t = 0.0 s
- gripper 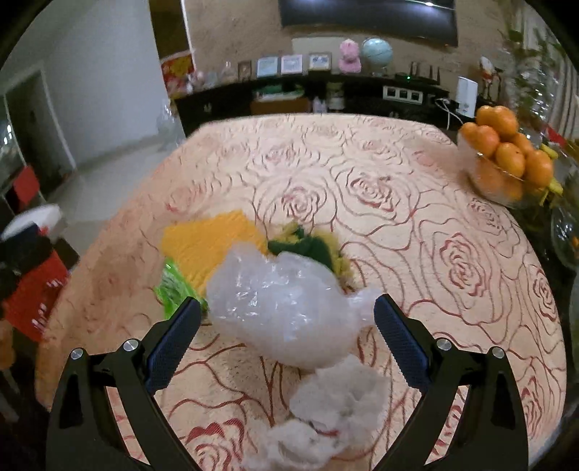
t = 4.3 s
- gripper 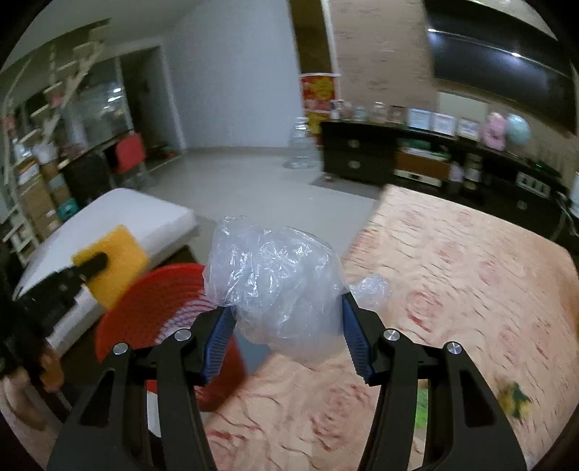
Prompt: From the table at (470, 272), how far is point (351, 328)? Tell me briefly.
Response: Straight line: 35.1 cm.

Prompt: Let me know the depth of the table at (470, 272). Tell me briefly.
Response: Approximately 28.8 cm.

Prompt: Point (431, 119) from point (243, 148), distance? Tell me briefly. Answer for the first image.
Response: Approximately 114.9 cm.

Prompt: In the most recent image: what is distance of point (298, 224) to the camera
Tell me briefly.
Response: I'd estimate 118.2 cm.

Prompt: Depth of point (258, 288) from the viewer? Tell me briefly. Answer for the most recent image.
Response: I'd estimate 9.6 cm.

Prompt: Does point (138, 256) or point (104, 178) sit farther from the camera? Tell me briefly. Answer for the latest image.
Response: Farther: point (104, 178)

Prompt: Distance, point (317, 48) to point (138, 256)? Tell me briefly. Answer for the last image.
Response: About 191.2 cm, straight-line.

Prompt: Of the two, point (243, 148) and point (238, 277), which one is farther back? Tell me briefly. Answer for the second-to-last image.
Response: The farther one is point (243, 148).

